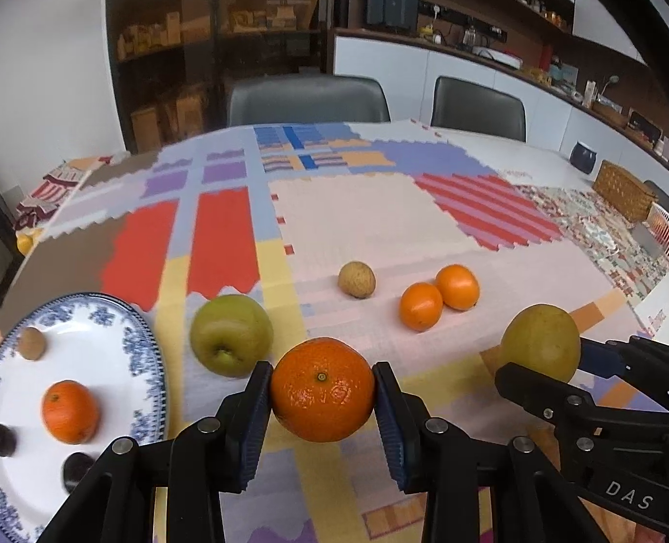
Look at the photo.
* **the surface at column 108, row 324 observed depth (inches):** 6.9
* **the surface at column 334, row 317 → the surface at column 116, row 88 length (inches):** 47.9
* **real distance the surface at column 227, row 534 to the surface at column 108, row 324 (inches):** 6.6
* **farther of the surface at column 116, row 88 and the surface at column 288, row 82:** surface at column 116, row 88
* **nearer to lens (the surface at column 227, row 534 / the surface at column 334, row 317):** surface at column 227, row 534
* **measured depth of the surface at column 290, row 540 (inches):** 4.0
* **the surface at column 292, row 213 observed depth (inches):** 12.0
